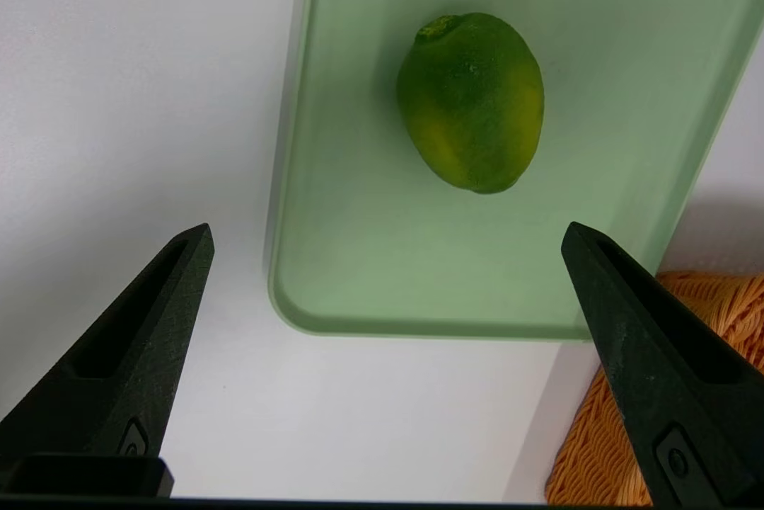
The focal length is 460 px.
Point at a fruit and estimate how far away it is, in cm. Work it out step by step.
Location: (470, 87)
Edge pixels: (397, 103), (543, 103)
Size in the image = 543 − 397 = 146 px
True size ≈ 6.5 cm
Distance = focal length × true size / size in the image = 460 × 6.5 / 146 = 20.5 cm
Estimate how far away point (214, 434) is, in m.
0.293
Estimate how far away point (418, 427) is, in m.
0.335
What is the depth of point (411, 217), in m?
0.270
